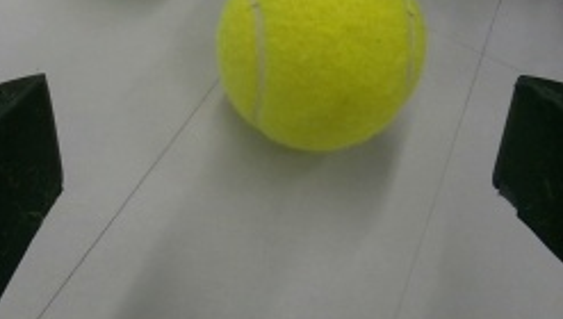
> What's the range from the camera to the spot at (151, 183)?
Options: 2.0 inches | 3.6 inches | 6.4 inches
6.4 inches
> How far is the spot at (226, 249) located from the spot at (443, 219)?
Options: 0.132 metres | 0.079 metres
0.079 metres
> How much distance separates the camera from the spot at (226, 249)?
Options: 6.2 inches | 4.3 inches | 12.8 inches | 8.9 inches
6.2 inches
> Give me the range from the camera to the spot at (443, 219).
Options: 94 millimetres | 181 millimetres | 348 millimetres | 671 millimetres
181 millimetres
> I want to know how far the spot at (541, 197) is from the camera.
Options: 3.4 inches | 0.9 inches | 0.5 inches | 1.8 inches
3.4 inches
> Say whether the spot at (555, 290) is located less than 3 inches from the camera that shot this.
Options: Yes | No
No
